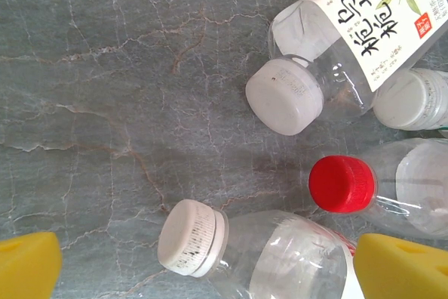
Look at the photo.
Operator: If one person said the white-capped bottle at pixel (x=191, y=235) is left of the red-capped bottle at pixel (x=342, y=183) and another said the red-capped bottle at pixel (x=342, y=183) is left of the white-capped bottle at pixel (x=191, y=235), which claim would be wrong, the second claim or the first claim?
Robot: the second claim
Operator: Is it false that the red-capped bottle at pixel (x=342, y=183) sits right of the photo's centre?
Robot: no
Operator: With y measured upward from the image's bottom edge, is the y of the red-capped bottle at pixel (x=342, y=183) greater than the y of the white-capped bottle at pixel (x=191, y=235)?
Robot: yes
